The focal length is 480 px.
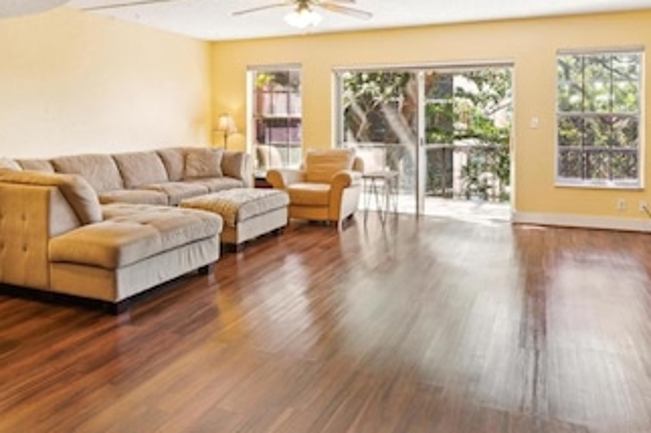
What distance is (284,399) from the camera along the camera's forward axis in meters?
2.32

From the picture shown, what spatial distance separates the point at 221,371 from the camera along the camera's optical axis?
8.51 feet

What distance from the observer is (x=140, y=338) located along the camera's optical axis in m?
3.01

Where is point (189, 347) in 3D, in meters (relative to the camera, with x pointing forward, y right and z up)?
(2.87, -0.71, -0.66)

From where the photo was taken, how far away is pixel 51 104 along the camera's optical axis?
5.42 meters

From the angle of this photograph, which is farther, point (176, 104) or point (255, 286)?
point (176, 104)

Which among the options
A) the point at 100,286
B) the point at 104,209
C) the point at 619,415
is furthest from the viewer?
the point at 104,209

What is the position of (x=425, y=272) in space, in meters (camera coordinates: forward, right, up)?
(3.99, 0.86, -0.41)

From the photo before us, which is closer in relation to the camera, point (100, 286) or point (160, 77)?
point (100, 286)

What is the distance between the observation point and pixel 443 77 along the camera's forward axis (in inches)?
238

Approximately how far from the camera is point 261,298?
356cm

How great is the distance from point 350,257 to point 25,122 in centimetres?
365

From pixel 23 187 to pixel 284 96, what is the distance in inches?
168

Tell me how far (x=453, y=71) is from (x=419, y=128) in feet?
2.93

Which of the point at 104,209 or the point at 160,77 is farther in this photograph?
the point at 160,77

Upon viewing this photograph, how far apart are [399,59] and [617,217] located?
10.9ft

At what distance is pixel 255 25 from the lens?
606 cm

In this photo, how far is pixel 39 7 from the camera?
4201 mm

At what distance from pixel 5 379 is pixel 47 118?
3.63 meters

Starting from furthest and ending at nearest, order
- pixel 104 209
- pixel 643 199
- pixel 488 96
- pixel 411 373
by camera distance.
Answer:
pixel 488 96 > pixel 643 199 > pixel 104 209 > pixel 411 373

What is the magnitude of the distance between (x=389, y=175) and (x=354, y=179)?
0.45m

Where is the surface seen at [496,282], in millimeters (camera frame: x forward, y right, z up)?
(3681, 1350, -471)

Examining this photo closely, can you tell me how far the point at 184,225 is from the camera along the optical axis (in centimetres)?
377
